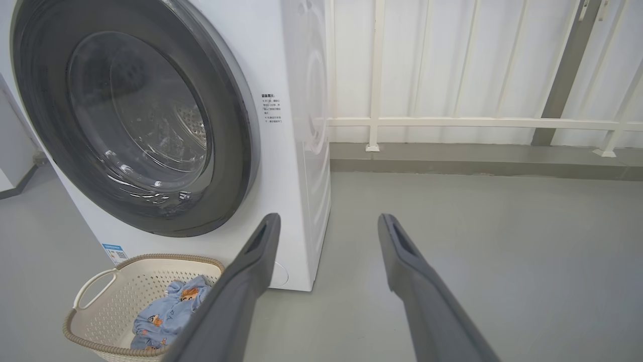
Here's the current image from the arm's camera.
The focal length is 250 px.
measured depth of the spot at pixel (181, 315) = 494mm
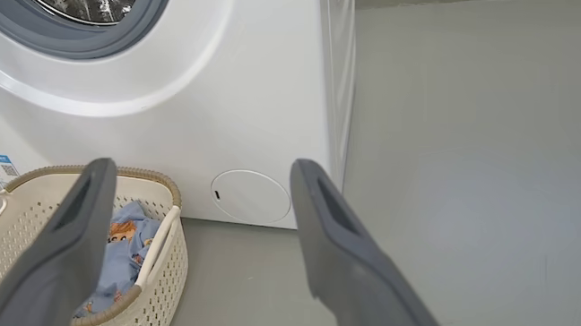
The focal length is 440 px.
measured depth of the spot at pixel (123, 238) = 548mm
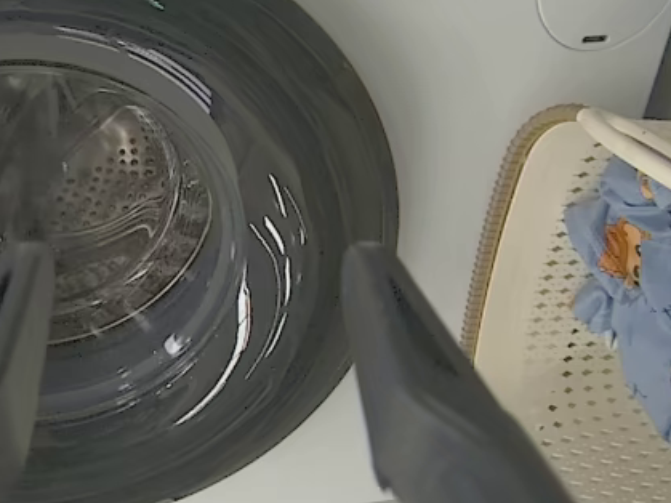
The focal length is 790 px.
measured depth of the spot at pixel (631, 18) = 539mm
